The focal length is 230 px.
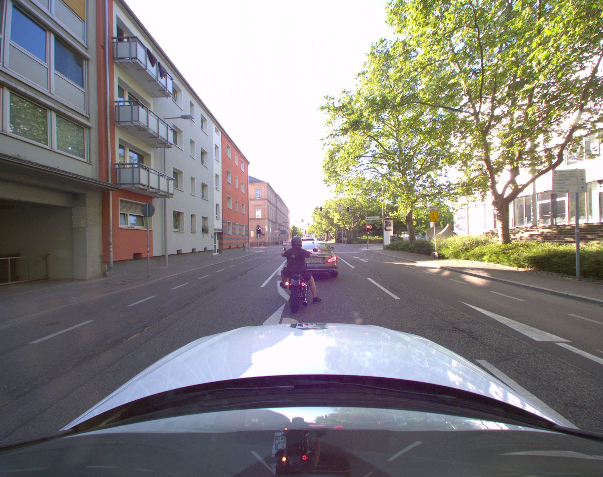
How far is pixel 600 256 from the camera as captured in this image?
7137mm

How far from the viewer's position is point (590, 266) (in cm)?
705

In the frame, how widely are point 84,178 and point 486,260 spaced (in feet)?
57.1

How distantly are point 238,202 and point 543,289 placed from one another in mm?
26356

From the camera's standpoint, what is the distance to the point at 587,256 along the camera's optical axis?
753cm

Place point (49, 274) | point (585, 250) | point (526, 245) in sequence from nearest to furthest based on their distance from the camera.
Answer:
point (585, 250), point (49, 274), point (526, 245)

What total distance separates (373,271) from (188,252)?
12736 millimetres

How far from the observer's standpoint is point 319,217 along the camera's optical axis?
77135mm

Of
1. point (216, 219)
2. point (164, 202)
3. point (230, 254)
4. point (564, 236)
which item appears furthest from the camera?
point (230, 254)

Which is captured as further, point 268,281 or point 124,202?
point 124,202

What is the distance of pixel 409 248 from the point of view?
2000 centimetres

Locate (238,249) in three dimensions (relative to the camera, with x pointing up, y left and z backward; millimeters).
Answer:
(-1424, 8194, -27370)

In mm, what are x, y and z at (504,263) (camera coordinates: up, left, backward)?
(-1171, -8954, -10140)

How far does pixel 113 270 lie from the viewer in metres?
10.0

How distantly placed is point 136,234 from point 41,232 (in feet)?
10.1

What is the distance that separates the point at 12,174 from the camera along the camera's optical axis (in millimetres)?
6631

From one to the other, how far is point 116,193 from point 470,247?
18.1m

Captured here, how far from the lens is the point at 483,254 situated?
11515 mm

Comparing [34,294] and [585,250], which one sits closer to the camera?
[34,294]

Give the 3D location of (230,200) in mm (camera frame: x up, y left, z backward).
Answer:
(3947, 8297, -24962)

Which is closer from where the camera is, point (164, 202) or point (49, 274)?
point (49, 274)

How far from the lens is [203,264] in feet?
48.5

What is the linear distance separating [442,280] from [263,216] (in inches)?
1705
